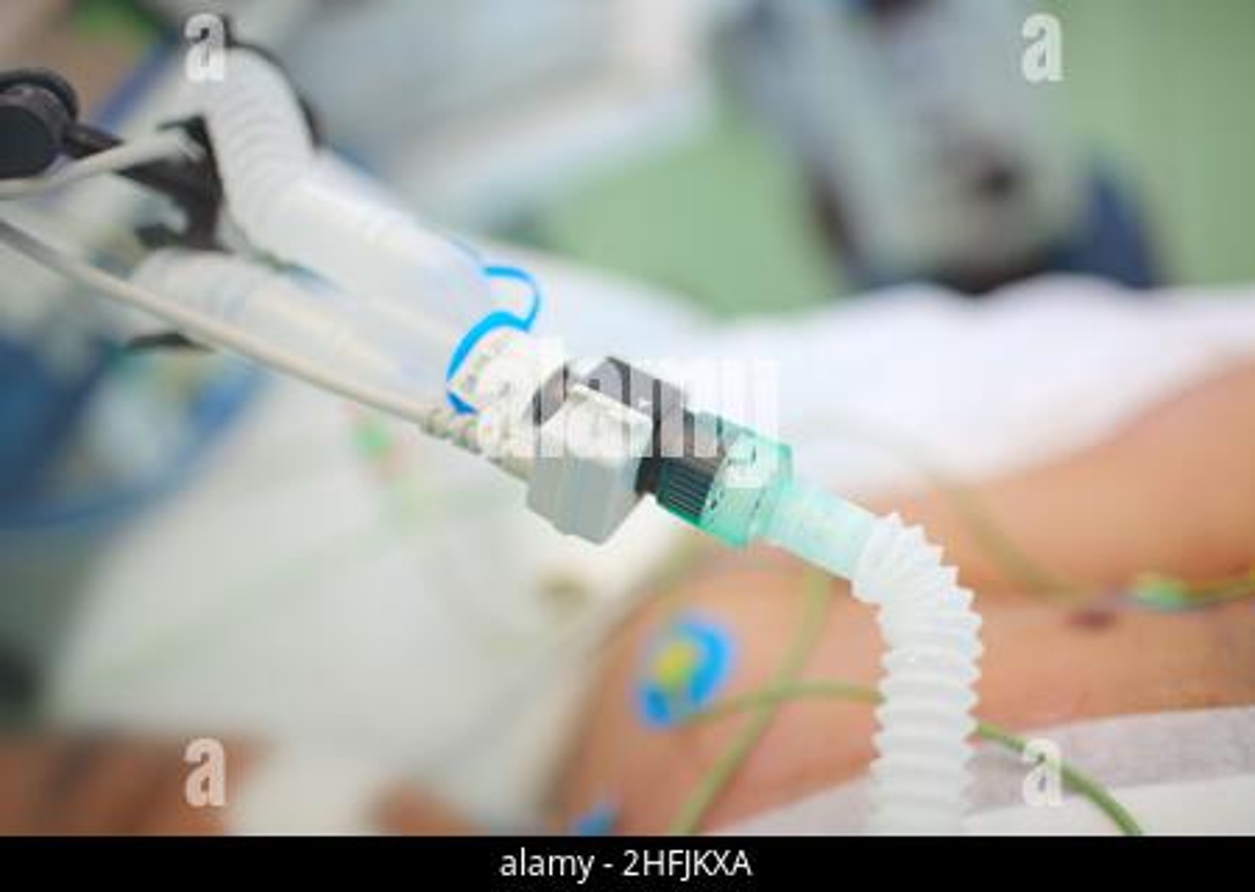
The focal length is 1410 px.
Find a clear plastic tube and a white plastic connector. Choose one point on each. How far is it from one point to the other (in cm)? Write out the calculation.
Clear plastic tube: pixel (336, 216), depth ≈ 36.8 cm
White plastic connector: pixel (589, 464), depth ≈ 33.6 cm
Difference in the image plane ≈ 9.3 cm
Depth difference = 36.8 - 33.6 = 3.2 cm
Total distance = √(difference in the image plane² + depth difference²) = √(9.3² + 3.2²) = 9.8 cm
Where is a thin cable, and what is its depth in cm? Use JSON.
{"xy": [759, 712], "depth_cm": 47.0}
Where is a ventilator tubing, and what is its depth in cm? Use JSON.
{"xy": [902, 617], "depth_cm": 34.4}
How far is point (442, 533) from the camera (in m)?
0.620
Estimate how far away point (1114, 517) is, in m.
0.535
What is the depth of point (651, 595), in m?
0.586
